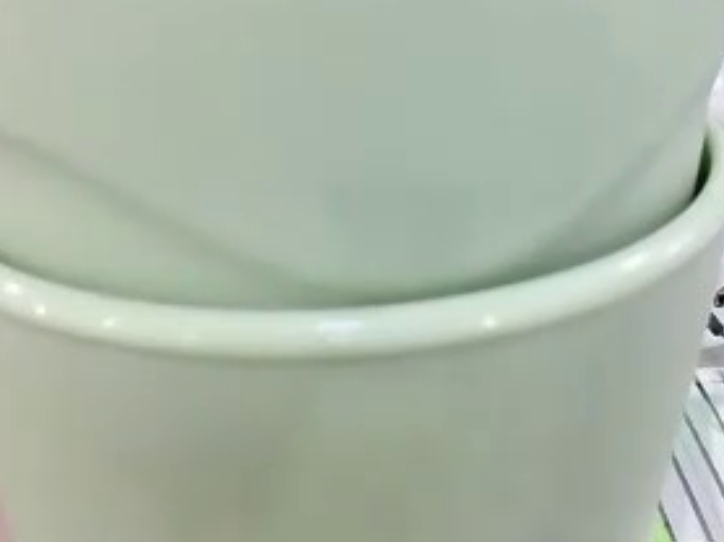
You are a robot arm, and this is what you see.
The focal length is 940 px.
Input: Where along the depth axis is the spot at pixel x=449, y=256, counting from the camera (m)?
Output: 0.065
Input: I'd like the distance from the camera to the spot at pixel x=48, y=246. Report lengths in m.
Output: 0.067
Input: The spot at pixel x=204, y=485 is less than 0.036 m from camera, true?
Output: No.
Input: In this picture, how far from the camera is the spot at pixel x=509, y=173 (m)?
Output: 0.063
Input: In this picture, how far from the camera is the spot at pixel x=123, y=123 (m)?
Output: 0.059
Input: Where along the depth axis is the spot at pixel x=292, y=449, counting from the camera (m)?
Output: 0.067
